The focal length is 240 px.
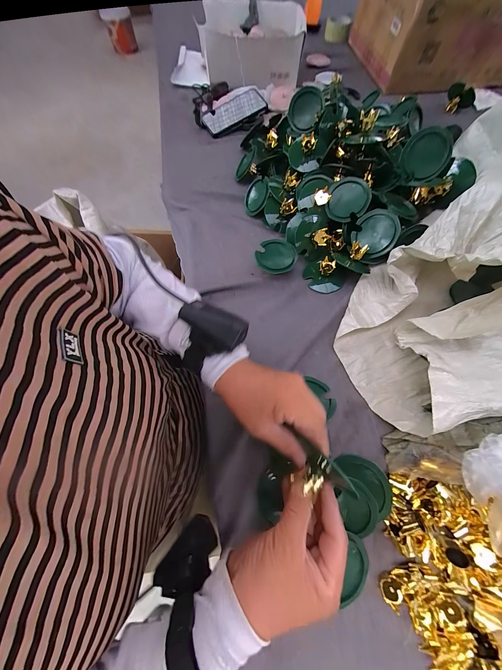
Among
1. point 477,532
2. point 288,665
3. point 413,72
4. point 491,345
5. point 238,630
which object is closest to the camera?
point 238,630

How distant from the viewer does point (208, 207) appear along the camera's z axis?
1.701ft

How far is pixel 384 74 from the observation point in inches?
27.24

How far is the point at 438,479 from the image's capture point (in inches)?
11.25

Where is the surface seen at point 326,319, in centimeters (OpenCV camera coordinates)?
(12.8, -2.7, 40.1)

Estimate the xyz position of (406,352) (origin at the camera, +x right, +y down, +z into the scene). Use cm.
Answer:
(25.3, 2.8, 38.4)

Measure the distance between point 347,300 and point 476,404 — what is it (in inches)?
8.64

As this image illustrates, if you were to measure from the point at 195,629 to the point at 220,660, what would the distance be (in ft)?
0.084

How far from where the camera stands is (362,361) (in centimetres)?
37.6

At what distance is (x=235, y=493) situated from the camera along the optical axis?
0.293m

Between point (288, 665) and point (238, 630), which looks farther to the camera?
point (288, 665)

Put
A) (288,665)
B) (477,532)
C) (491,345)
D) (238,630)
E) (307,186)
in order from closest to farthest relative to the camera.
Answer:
1. (238,630)
2. (288,665)
3. (477,532)
4. (491,345)
5. (307,186)

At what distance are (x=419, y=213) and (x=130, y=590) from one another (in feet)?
2.167

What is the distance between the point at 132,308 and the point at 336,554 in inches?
12.64

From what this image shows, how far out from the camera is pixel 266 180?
0.479 meters

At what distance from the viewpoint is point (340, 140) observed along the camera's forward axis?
41.9 centimetres

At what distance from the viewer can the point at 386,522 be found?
29.2cm

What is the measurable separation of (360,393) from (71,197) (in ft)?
2.253

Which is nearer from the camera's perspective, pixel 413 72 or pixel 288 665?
pixel 288 665

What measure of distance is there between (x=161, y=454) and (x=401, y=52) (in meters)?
1.027

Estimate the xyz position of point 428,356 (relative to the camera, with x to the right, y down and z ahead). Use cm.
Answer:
(23.7, 2.8, 31.4)

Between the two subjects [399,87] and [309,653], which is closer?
[309,653]

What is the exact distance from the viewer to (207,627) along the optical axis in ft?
0.588
